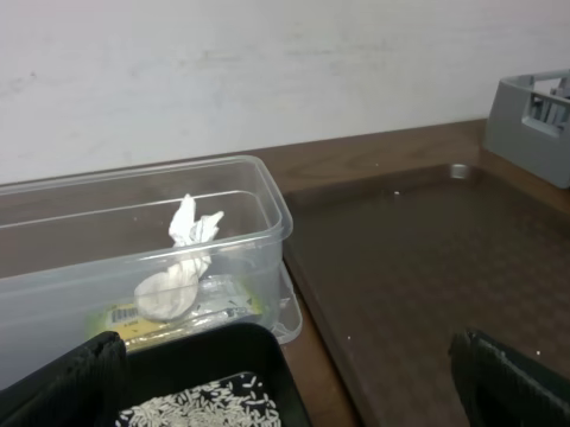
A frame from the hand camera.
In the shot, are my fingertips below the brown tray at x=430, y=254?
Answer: Yes.
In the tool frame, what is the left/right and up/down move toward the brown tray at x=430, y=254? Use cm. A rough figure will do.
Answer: The in-plane displacement from the gripper axis to the brown tray at x=430, y=254 amounts to 14cm right and 13cm down.
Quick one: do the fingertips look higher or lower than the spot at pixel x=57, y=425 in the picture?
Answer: In the picture, the fingertips appear higher than the spot at pixel x=57, y=425.
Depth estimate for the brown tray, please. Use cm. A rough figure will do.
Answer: From the viewpoint of this photo, the brown tray is 37cm away.
